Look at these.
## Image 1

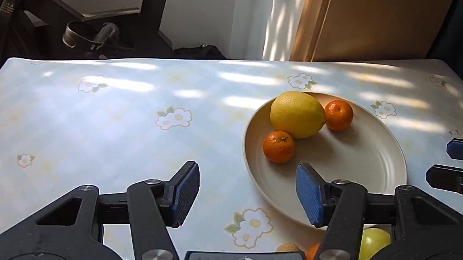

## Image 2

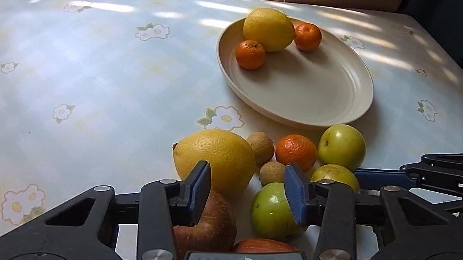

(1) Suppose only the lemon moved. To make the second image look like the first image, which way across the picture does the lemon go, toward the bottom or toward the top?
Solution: toward the bottom
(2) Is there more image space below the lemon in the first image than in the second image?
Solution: no
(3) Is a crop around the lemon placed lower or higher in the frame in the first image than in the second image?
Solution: lower
